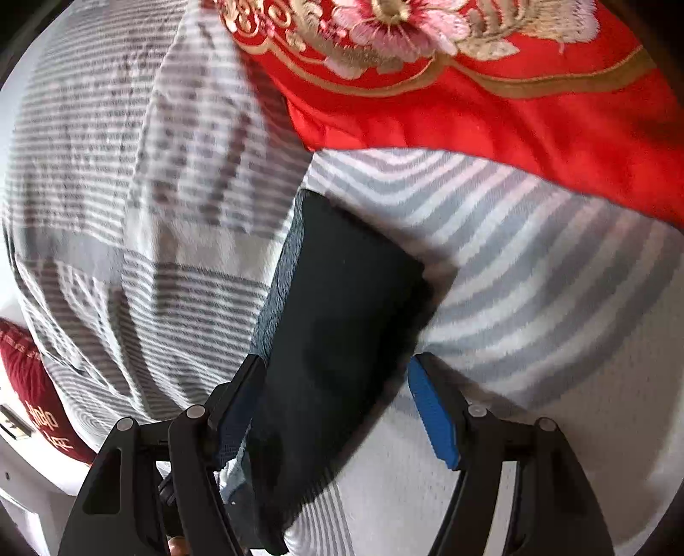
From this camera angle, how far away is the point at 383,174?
15.3 cm

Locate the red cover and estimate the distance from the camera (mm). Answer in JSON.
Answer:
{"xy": [513, 120], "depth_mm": 64}

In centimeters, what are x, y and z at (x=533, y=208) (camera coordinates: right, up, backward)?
(7.4, 3.0, -7.6)

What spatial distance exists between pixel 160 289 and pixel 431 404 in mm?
303

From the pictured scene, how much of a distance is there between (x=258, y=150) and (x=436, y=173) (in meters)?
0.185

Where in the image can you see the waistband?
[278, 308]

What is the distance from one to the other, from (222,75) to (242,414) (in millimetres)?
279

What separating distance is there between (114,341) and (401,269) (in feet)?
1.295

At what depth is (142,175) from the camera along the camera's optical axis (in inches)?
7.94

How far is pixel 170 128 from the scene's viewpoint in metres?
0.189

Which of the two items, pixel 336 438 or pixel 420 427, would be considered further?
pixel 336 438

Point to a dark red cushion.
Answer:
(39, 385)

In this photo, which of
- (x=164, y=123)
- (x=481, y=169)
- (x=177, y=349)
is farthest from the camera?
(x=177, y=349)

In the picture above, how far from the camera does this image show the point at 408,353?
0.130 metres

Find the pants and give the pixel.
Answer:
(342, 321)

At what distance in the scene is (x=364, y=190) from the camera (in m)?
0.166

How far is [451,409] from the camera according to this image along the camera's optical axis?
0.077m

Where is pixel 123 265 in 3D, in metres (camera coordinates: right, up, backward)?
(-0.258, 0.028, -0.242)

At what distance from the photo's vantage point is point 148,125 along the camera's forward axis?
180 mm

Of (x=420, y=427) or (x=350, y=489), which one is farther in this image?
(x=350, y=489)

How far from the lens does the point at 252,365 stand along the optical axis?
0.345ft
